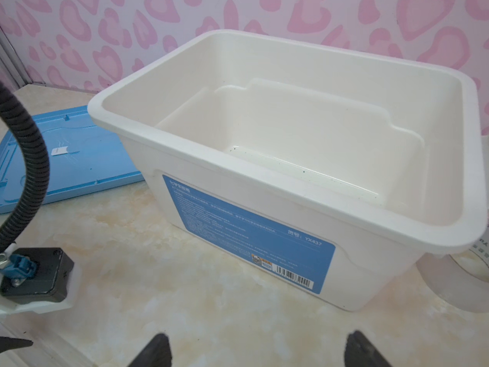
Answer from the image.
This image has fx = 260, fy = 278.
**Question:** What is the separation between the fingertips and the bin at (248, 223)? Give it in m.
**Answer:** 0.154

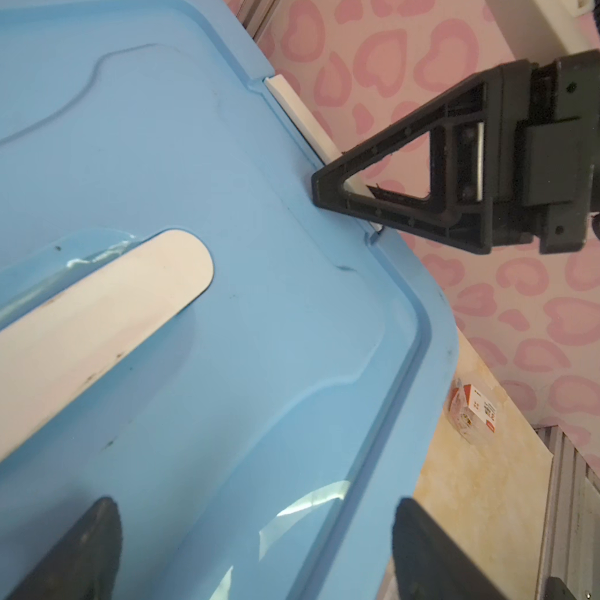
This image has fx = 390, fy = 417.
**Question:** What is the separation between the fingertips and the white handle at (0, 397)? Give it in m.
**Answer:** 0.066

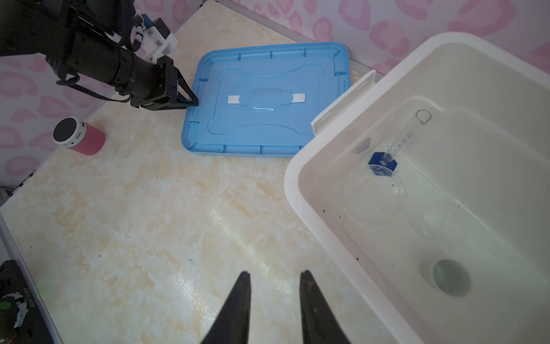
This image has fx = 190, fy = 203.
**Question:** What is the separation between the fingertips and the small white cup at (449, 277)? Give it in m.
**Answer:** 0.279

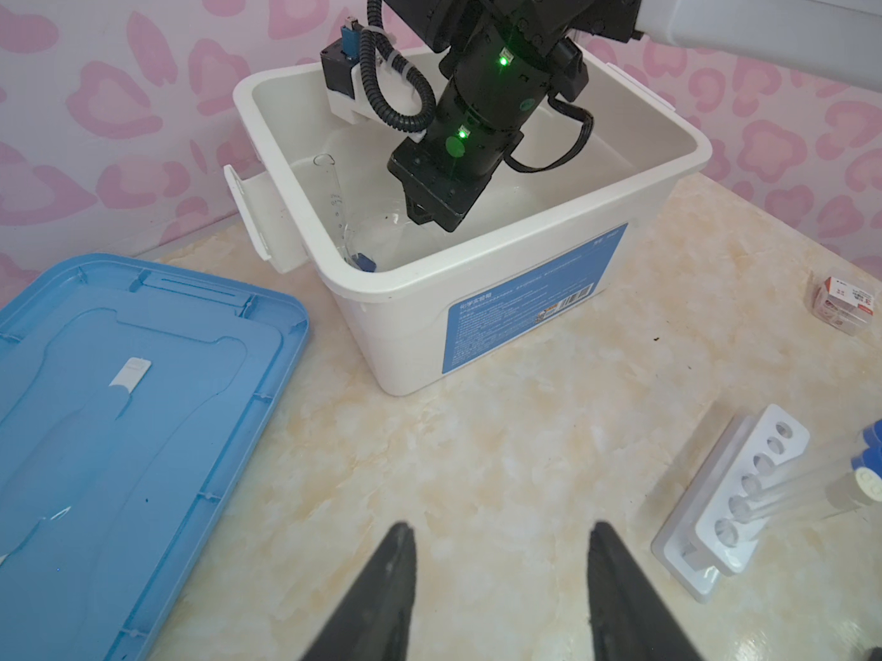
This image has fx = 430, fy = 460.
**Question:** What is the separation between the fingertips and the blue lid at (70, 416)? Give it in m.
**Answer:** 0.399

